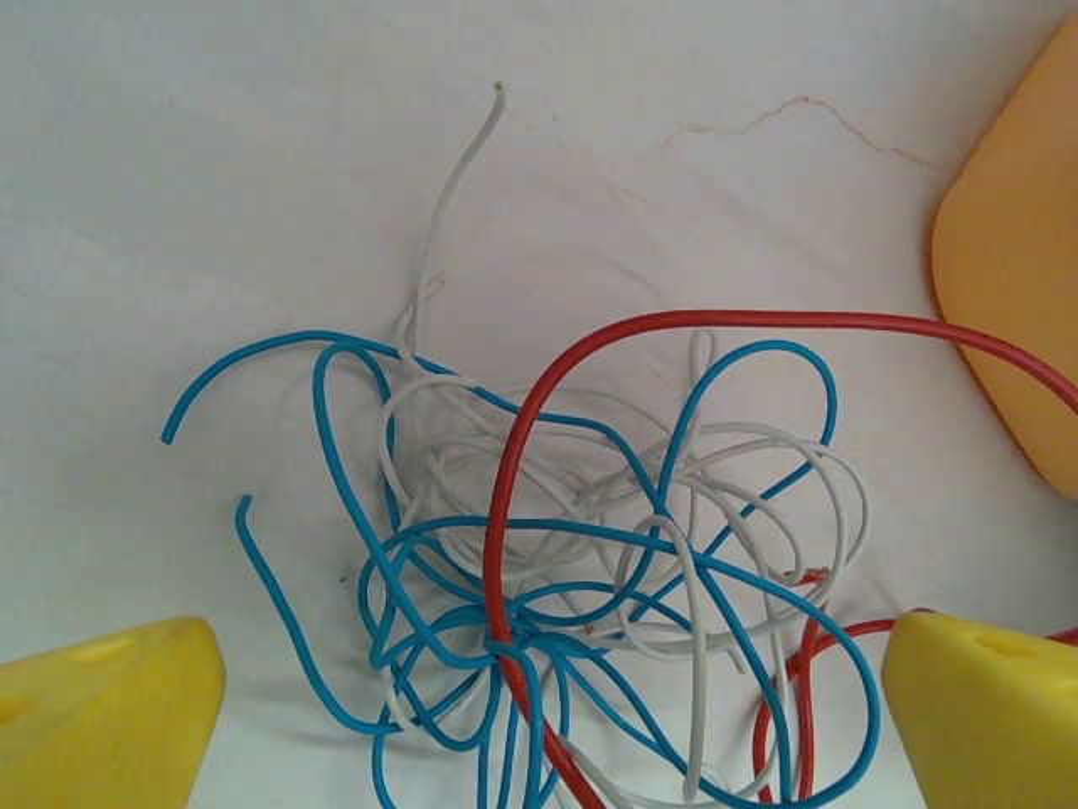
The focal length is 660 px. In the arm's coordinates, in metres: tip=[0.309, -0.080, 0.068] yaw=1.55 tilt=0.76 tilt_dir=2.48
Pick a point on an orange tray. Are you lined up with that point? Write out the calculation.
Orange tray: pixel (1029, 238)
Spot straight below the gripper: (433, 602)
Offset right in the picture ≈ 0.169 m
Offset up in the picture ≈ 0.095 m
Picture right, in the arm's axes = (cos(yaw), sin(yaw)) = (cos(1.55), sin(1.55)) = (0.021, 1.000)
Picture up, in the arm's axes = (-sin(yaw), cos(yaw)) = (-1.000, 0.021)
Move = offset right × picture right + offset up × picture up = 0.169 × (0.021, 1.000) + 0.095 × (-1.000, 0.021) = (-0.091, 0.171) m
Target = tip + move = (0.309, -0.080) + (-0.091, 0.171) = (0.218, 0.091) m
Length of the move = √((-0.091)² + 0.171²) = 0.194 m
Lined up (within 0.02 m)? 0.194 ≥ 0.02, so no
